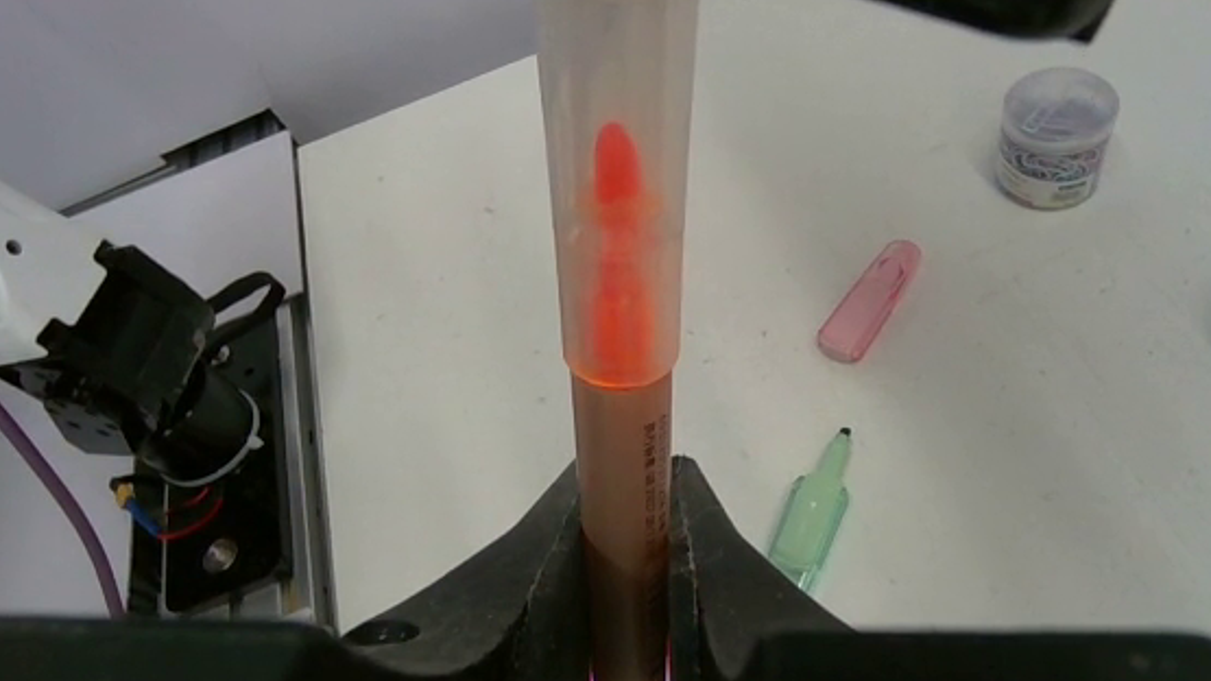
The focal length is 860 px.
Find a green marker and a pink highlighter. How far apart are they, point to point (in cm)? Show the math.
Green marker: at (806, 533), depth ≈ 40.1 cm
Pink highlighter: at (854, 326), depth ≈ 46.0 cm
Gap across the image ≈ 10.7 cm
Depth gap = 46.0 − 40.1 = 5.9 cm
Total distance = √(gap across the image² + depth gap²) = √(10.7² + 5.9²) = 12.2 cm
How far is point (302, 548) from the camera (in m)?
0.458
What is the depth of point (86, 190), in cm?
69.8
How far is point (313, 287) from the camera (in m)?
0.584
